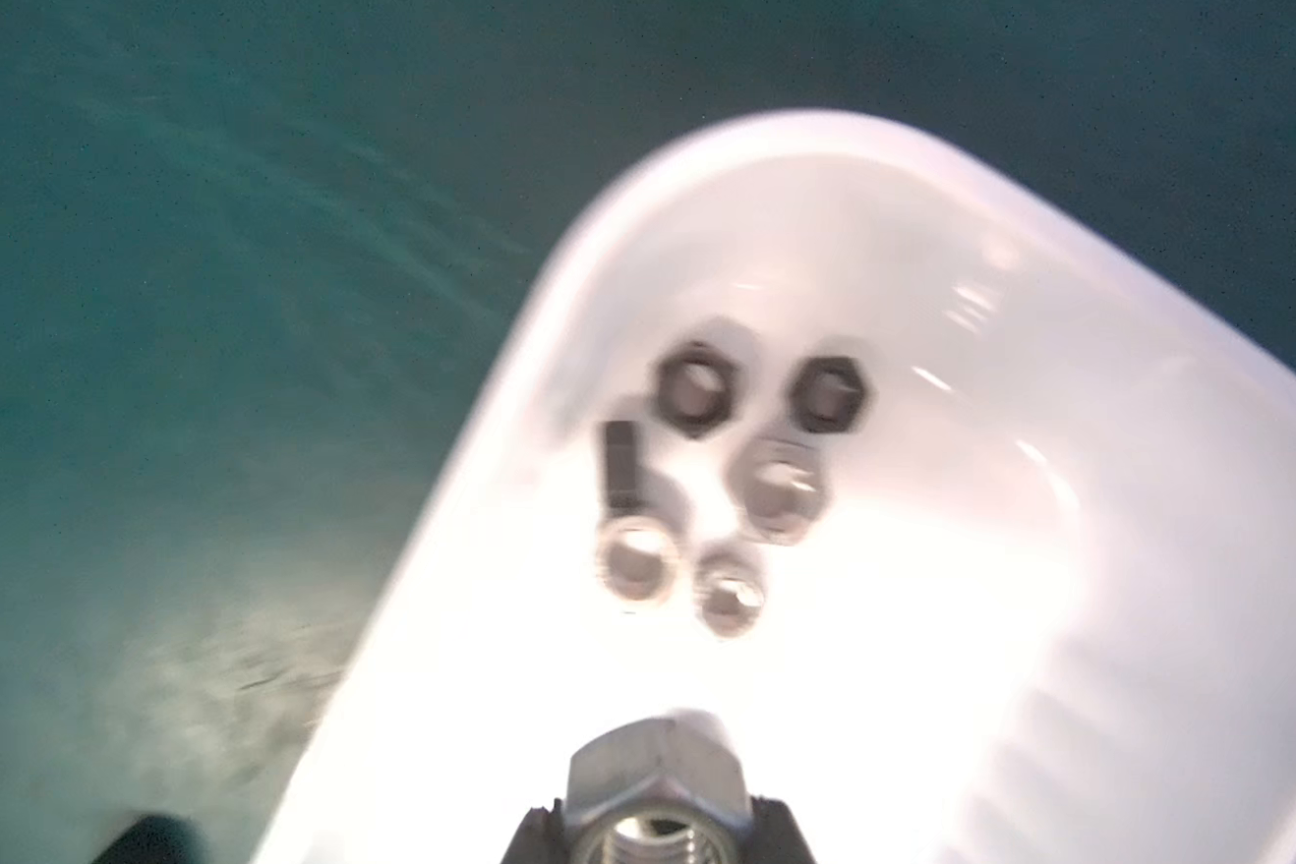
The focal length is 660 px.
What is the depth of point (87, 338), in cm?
16.6
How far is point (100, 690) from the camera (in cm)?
17.6
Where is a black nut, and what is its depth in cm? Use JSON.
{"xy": [827, 386], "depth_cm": 16.5}
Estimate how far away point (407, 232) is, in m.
0.17
